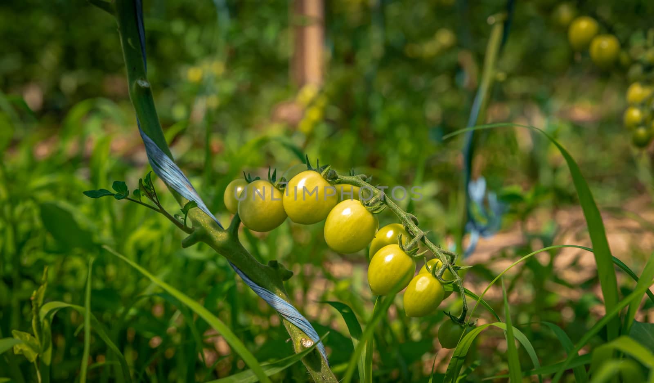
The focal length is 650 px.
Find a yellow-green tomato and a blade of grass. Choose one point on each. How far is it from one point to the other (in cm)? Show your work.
Yellow-green tomato: at (349, 227), depth ≈ 40.6 cm
Blade of grass: at (590, 221), depth ≈ 41.2 cm
Offset in the image plane ≈ 15.2 cm
Depth offset = 41.2 − 40.6 = 0.6 cm
Total distance = √(offset in the image plane² + depth offset²) = √(15.2² + 0.6²) = 15.2 cm
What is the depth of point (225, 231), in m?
0.452
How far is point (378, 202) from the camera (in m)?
0.408
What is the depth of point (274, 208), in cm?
42.8
